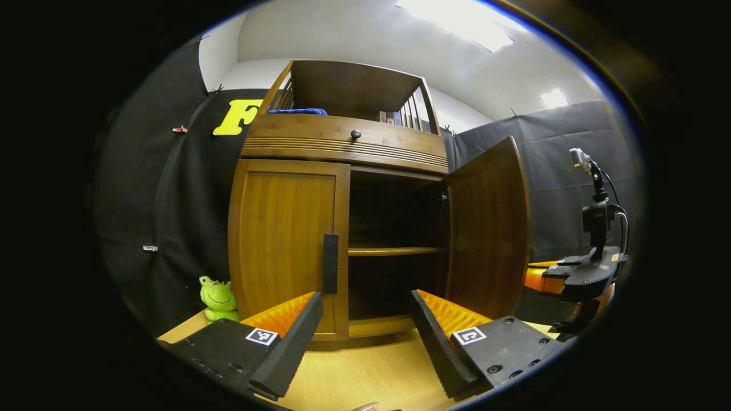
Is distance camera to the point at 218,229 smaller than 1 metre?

Yes

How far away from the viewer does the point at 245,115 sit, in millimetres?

758

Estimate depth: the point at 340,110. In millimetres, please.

888

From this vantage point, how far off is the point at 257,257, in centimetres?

34.7

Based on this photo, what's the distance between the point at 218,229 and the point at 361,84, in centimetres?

104.3

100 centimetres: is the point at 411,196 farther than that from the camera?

No

